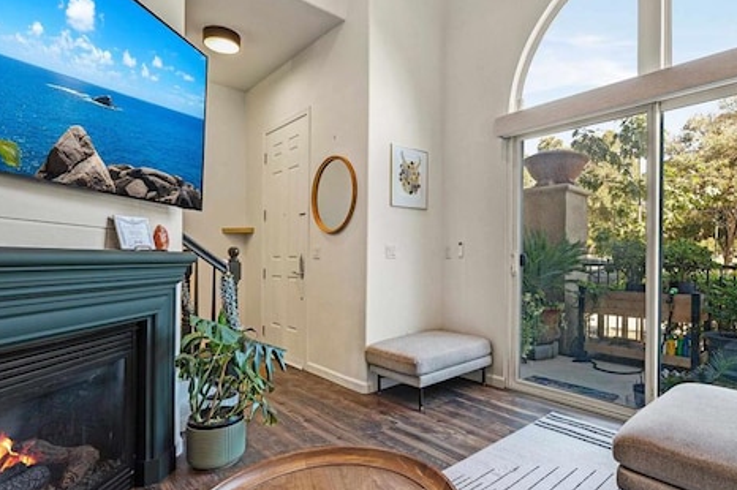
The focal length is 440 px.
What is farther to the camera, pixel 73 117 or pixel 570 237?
pixel 570 237

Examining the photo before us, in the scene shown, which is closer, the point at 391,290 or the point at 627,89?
the point at 627,89

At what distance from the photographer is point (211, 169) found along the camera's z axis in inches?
201

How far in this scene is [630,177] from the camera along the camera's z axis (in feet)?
8.88

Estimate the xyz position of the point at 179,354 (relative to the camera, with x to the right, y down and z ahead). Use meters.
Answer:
(-0.95, 0.57, 2.38)

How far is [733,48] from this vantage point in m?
2.22

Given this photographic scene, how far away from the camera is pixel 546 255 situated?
3.19 meters

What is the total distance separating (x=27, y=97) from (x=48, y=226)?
0.47 m

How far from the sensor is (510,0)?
339 centimetres

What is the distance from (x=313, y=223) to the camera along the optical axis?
3.99m

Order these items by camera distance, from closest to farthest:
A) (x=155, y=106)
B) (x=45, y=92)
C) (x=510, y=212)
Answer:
(x=45, y=92), (x=155, y=106), (x=510, y=212)

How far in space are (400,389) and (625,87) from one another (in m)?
2.64

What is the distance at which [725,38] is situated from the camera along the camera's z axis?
233cm

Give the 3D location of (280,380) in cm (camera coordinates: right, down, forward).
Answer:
(-71, 115, 378)

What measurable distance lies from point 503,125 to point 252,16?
2.18 m

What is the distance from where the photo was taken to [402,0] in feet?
11.8

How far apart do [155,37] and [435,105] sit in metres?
2.24

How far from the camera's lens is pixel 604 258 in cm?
282

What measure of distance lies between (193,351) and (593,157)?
2820 millimetres

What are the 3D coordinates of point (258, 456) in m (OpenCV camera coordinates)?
(-0.57, 1.14, 2.40)

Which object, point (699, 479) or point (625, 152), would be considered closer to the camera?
point (699, 479)

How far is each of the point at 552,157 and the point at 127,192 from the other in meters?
2.71

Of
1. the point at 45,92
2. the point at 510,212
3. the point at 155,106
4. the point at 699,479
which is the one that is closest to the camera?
the point at 699,479
